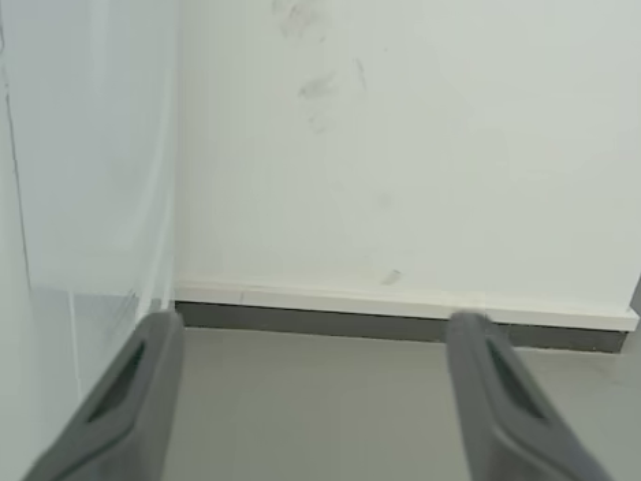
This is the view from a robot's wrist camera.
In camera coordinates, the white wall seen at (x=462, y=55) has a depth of 0.88 meters.
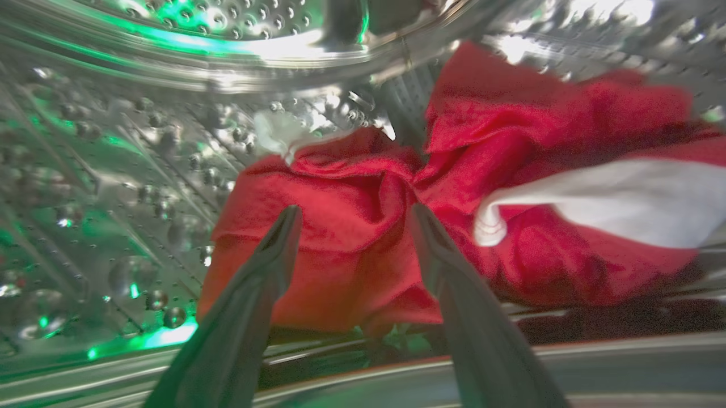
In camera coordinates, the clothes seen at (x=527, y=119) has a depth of 0.15 meters.
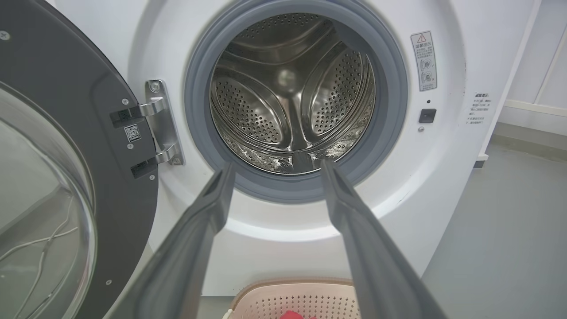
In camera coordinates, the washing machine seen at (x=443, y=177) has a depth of 0.37 meters.
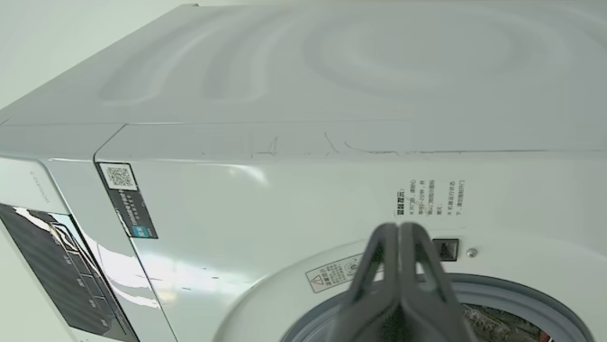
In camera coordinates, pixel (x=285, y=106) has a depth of 0.38 meters.
